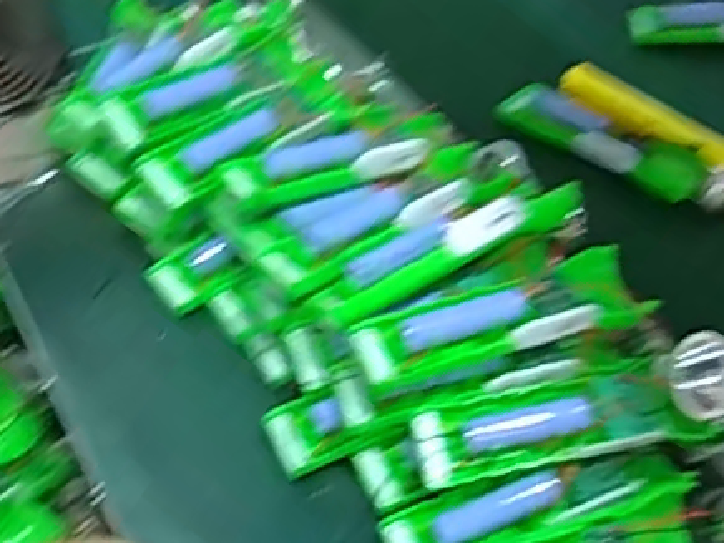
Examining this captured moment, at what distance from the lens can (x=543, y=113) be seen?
0.753 m

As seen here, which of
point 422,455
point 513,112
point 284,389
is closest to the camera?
point 422,455

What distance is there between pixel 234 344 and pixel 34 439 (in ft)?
0.658

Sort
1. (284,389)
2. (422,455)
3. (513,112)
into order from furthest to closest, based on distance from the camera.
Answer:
(513,112), (284,389), (422,455)

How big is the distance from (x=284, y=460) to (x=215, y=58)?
0.307 meters

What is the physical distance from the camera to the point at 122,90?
0.646m

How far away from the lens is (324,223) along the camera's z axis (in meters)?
0.551

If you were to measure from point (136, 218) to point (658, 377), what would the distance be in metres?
0.350

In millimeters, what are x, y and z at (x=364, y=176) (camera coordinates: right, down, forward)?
(3, -61, 598)

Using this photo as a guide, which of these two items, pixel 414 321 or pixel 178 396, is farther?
pixel 178 396

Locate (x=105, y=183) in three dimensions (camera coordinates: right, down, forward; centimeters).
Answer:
(-17.9, -6.2, 67.0)

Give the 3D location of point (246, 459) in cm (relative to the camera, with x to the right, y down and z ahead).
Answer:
(-6.5, 10.7, 53.9)

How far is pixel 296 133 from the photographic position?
63.2 centimetres

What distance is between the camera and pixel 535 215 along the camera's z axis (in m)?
0.551

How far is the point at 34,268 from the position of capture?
666mm

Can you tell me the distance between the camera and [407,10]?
105.5 centimetres

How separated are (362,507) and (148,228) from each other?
0.241 metres

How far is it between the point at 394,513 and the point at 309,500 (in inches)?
2.07

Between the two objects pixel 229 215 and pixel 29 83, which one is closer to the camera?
pixel 229 215

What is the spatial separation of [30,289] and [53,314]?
0.032 metres

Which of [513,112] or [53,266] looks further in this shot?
[513,112]

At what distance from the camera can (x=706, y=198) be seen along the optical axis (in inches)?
26.97

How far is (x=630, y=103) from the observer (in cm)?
70.0
